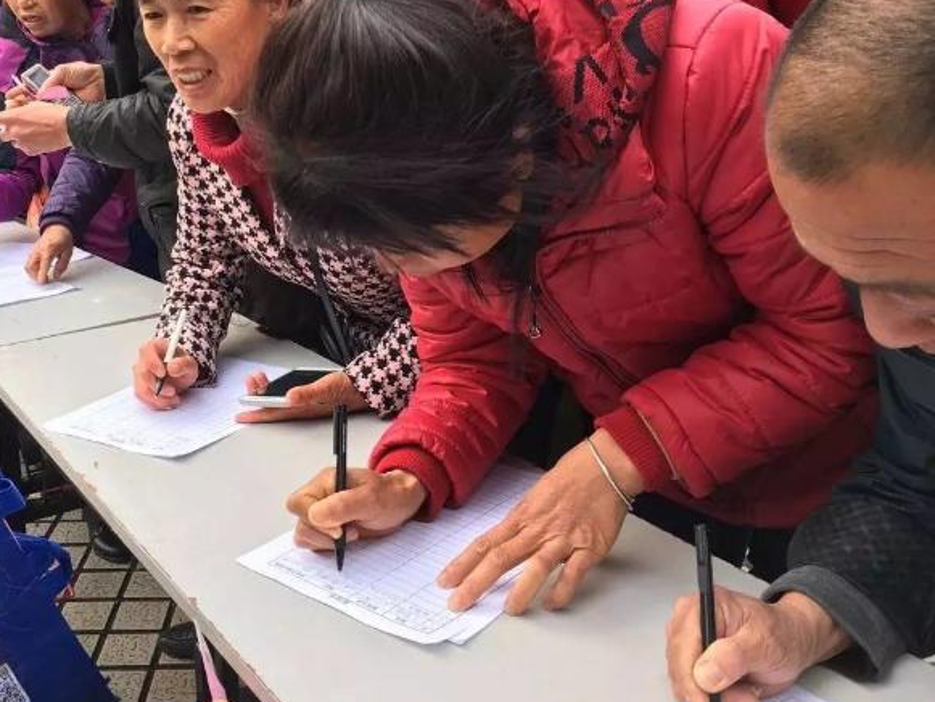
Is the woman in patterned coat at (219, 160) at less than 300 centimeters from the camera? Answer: Yes
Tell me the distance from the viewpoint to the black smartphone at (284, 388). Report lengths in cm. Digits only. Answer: 171.2
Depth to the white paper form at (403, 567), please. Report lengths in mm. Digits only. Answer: 1350
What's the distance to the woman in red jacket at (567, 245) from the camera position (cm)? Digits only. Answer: 132.5
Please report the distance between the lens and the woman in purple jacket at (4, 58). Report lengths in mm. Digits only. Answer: 2587
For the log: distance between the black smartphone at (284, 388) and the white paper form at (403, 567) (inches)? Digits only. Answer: 15.5
